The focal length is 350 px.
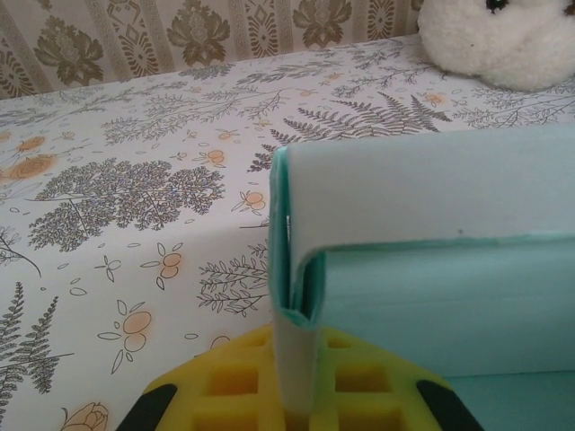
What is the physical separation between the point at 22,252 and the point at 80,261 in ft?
0.13

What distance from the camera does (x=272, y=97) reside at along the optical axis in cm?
31.2

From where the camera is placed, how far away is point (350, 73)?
33.5cm

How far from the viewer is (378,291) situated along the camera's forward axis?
99mm

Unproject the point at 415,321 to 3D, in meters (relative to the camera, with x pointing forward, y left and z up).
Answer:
(0.110, -0.039, -0.033)

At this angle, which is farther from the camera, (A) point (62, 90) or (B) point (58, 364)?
(A) point (62, 90)

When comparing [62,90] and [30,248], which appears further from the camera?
[62,90]

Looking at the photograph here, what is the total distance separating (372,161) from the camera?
0.06m

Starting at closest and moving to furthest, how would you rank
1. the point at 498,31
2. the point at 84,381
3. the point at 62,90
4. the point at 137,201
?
the point at 84,381, the point at 137,201, the point at 498,31, the point at 62,90

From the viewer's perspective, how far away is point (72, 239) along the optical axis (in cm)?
20.5

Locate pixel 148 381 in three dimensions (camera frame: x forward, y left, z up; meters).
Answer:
(0.142, 0.058, -0.068)

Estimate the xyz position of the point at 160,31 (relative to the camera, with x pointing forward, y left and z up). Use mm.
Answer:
(380, 143, 202)

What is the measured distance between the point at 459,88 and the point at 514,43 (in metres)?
0.05

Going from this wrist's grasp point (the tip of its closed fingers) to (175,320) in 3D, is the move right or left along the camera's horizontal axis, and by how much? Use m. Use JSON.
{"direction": "left", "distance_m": 0.055}

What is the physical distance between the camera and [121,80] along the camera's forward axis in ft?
1.21

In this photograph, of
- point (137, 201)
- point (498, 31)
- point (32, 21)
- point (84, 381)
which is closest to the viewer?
point (84, 381)

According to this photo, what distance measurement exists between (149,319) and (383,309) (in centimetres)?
11.2

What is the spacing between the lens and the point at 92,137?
28.8cm

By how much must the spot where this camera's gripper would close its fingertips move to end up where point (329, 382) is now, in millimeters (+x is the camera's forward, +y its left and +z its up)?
(-30, -5, 4)

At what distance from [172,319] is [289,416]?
12.2 centimetres

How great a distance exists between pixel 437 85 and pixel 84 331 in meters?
0.31

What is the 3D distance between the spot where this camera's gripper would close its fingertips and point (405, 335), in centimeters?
4.2

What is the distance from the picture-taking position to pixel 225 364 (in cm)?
7.0

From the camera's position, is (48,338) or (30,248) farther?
(30,248)

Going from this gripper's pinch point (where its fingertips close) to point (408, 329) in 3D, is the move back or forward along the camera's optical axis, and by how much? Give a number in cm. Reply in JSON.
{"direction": "forward", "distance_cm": 1.9}

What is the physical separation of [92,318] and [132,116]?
203 mm

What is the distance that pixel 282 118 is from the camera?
285mm
